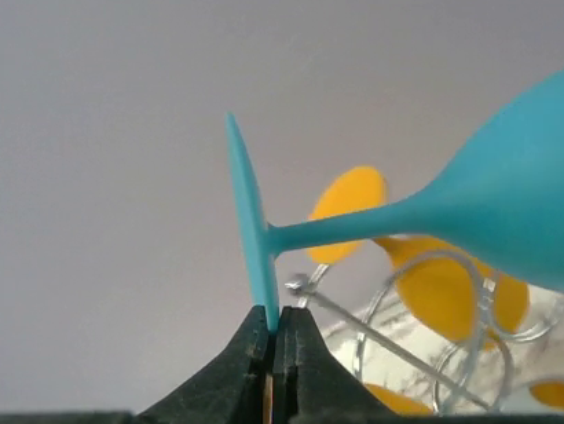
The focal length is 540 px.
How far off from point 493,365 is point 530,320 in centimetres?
5.7

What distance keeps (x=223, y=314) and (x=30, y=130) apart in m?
0.340

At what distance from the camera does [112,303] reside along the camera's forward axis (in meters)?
0.732

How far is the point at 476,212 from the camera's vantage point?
15.3cm

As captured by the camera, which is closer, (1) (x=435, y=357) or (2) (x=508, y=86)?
(2) (x=508, y=86)

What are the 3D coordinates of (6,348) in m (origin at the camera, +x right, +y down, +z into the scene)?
(-0.417, 0.207, 0.819)

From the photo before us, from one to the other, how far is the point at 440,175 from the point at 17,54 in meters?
0.440

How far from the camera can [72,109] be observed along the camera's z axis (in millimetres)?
520

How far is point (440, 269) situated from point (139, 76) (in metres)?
0.309

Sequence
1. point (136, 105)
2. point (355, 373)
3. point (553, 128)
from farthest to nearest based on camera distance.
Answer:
point (355, 373) → point (136, 105) → point (553, 128)

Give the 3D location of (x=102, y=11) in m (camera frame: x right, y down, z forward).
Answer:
(-0.145, -0.161, 0.454)

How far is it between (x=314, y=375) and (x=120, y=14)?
43.1 cm

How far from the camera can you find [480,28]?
44.8 centimetres

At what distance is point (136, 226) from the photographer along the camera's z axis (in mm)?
625

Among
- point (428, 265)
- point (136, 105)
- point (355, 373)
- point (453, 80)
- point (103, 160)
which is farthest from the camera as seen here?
point (355, 373)

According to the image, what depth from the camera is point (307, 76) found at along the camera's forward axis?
0.487 m

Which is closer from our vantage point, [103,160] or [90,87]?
[90,87]

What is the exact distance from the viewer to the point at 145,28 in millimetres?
463

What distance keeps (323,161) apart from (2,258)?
1.370ft

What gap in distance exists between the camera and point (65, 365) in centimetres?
85.1

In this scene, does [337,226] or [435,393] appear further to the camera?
[435,393]

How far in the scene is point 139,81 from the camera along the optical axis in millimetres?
497

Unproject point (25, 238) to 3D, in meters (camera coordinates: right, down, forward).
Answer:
(-0.301, 0.032, 0.646)
